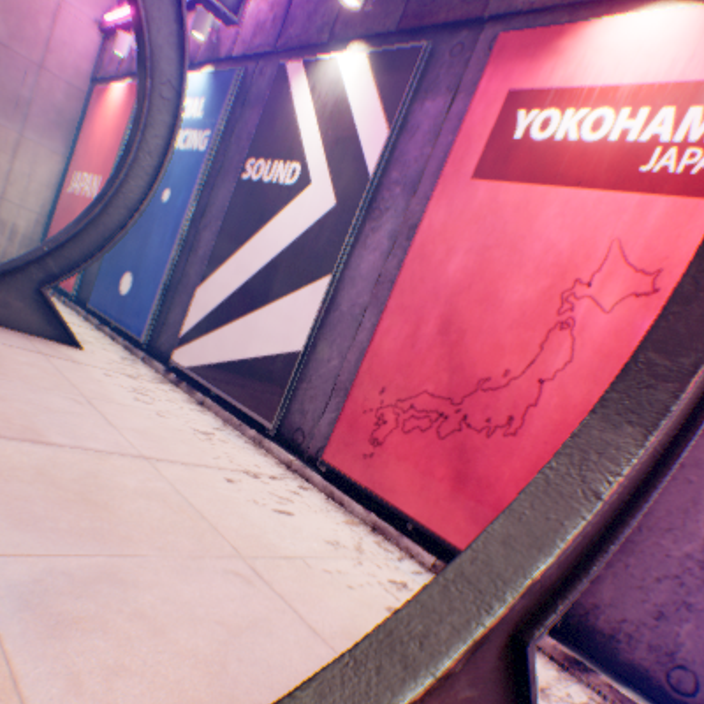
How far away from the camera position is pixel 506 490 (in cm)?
433

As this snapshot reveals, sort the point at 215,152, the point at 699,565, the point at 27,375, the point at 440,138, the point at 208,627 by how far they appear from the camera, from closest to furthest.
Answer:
the point at 208,627
the point at 699,565
the point at 27,375
the point at 440,138
the point at 215,152

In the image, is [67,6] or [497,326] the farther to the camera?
[67,6]

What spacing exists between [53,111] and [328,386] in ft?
37.8

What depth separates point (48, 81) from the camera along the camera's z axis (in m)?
13.3

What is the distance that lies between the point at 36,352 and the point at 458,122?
5.23 metres

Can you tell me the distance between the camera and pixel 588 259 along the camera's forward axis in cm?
446

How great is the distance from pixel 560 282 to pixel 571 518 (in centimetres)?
274

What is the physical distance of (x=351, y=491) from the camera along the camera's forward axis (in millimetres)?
5489

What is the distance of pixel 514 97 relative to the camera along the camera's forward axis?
5352 mm

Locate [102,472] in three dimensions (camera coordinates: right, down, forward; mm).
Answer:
(-1750, 855, 3758)

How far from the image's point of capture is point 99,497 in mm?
3352

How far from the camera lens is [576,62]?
5.04 m

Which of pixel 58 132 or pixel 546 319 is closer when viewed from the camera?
pixel 546 319

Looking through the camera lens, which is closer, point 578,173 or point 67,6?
point 578,173

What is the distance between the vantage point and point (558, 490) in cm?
229

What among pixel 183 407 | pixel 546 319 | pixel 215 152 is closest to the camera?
pixel 546 319

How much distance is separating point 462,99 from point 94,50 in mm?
11441

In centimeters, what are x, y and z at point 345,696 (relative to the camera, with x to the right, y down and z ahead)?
(-2, 111, 168)

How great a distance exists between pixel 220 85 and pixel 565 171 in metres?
6.27

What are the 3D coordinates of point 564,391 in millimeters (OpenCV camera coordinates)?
(1556, 325, 4278)

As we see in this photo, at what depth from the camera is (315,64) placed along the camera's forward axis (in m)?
7.54

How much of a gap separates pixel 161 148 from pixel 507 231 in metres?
5.09
